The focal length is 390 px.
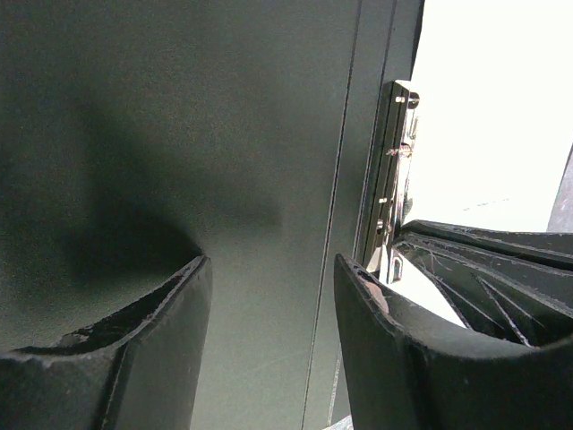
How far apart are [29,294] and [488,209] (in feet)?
0.87

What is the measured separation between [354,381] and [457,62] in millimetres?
171

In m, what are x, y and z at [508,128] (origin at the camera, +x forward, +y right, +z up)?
(0.251, 0.143, 0.055)

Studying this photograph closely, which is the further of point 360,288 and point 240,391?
point 240,391

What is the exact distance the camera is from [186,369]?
0.11 meters

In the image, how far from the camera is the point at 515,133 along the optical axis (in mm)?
257

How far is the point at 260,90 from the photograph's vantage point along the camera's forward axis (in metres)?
0.14

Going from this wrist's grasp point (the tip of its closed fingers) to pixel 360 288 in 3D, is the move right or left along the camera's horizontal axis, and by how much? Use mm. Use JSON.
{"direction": "right", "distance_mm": 27}

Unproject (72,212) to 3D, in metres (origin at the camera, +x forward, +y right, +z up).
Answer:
(0.116, -0.066, 0.001)

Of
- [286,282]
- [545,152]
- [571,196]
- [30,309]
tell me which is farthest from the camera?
[571,196]

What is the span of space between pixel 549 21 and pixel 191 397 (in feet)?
0.94

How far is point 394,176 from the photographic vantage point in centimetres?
19.4

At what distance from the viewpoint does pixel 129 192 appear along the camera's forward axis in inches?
4.90

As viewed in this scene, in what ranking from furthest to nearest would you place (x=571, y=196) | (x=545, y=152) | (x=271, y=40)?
(x=571, y=196), (x=545, y=152), (x=271, y=40)

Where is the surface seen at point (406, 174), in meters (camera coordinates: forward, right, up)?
(0.202, 0.062, 0.021)

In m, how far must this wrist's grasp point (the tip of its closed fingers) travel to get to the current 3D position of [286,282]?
0.03

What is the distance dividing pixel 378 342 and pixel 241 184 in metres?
0.08

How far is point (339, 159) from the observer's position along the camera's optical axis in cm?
17.5

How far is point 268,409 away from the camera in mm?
202

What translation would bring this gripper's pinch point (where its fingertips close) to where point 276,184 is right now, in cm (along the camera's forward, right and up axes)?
(0.9, 0.2, 3.1)

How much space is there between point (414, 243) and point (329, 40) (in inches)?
3.79

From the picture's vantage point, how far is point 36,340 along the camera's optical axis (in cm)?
12.2

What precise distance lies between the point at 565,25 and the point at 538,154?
85 millimetres

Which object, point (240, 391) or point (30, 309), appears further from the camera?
point (240, 391)

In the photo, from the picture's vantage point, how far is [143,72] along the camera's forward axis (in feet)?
0.38

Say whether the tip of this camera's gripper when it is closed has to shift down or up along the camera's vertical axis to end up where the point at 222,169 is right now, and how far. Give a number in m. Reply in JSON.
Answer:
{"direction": "up", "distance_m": 0.036}

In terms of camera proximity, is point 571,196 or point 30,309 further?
point 571,196
